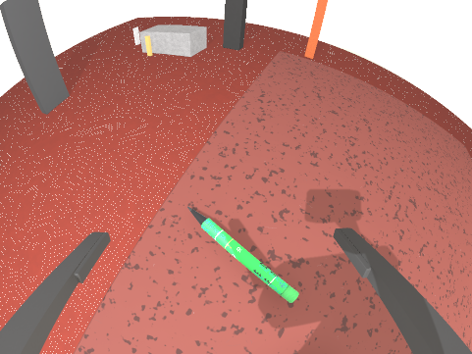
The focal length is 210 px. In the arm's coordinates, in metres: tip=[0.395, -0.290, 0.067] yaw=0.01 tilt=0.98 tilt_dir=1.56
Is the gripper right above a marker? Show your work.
Marker: at (246, 258)
Spot straight below the gripper: (217, 283)
Error right in the picture ≈ 0.027 m
Error up in the picture ≈ 0.021 m
Picture right, in the arm's axes = (cos(yaw), sin(yaw)) = (cos(0.01), sin(0.01)) = (1.000, 0.010)
Picture up, in the arm's axes = (-sin(yaw), cos(yaw)) = (-0.010, 1.000)
Move = error right × picture right + error up × picture up = 0.027 × (1.000, 0.010) + 0.021 × (-0.010, 1.000) = (0.027, 0.021) m
Goal = tip + move = (0.395, -0.290) + (0.027, 0.021) = (0.422, -0.269) m
Length of the move = √(0.027² + 0.021²) = 0.034 m
Lined up (within 0.02 m)? 0.034 ≥ 0.02, so no
